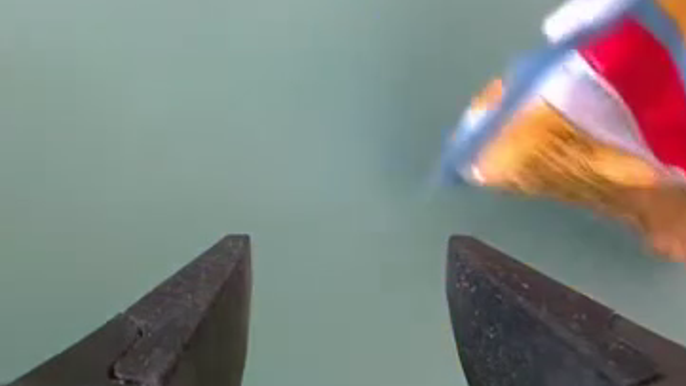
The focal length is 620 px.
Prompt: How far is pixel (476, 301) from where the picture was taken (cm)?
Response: 9.4 centimeters

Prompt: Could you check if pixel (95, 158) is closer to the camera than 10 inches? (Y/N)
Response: Y

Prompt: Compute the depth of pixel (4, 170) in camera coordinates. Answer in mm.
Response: 160 millimeters

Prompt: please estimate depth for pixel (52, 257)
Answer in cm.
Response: 16.2 centimeters

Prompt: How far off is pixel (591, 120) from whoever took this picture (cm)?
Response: 17.1 centimeters

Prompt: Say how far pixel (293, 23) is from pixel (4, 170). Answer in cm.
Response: 10.0 centimeters

